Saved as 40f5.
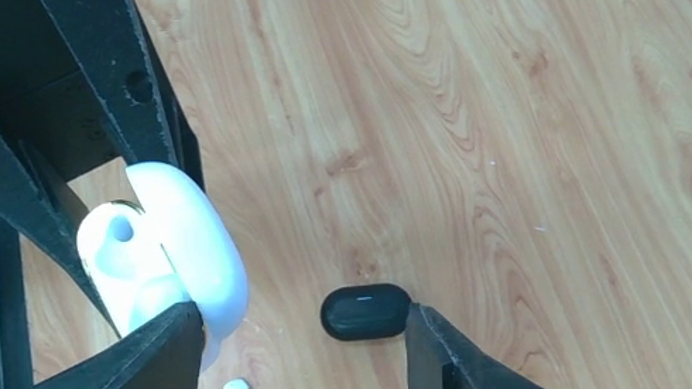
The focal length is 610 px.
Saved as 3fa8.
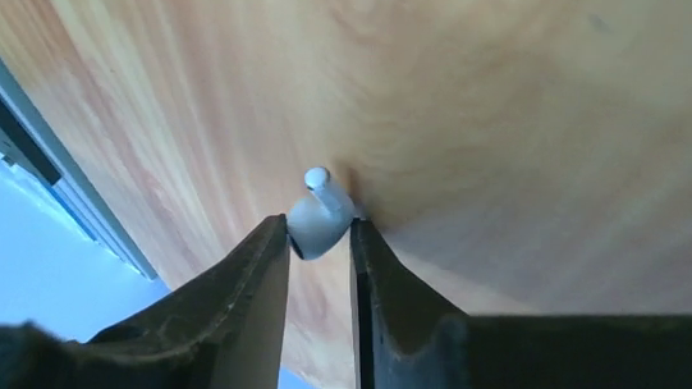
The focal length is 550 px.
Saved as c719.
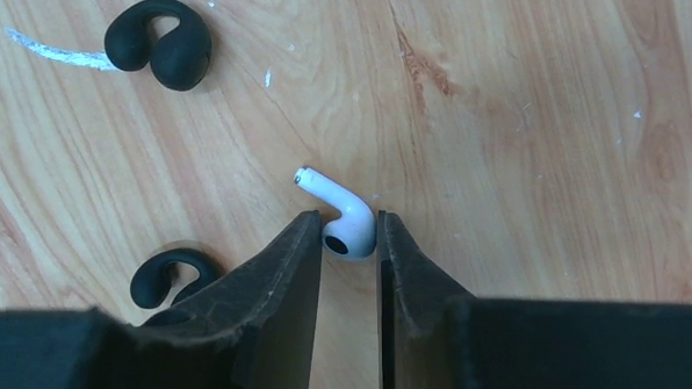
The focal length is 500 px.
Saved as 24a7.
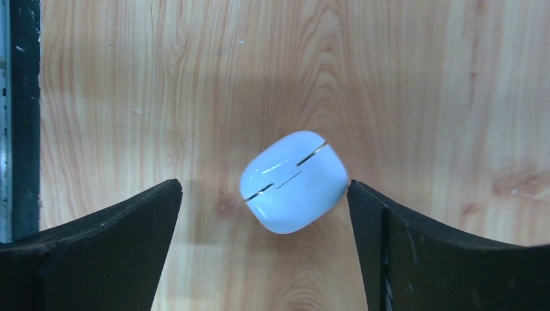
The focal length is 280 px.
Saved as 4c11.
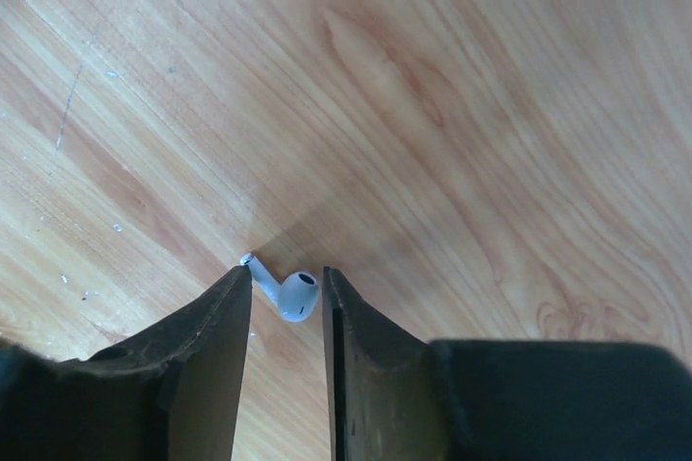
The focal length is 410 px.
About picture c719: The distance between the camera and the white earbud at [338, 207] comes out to fifteen centimetres.
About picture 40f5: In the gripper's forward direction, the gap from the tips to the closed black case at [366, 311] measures sixteen centimetres.
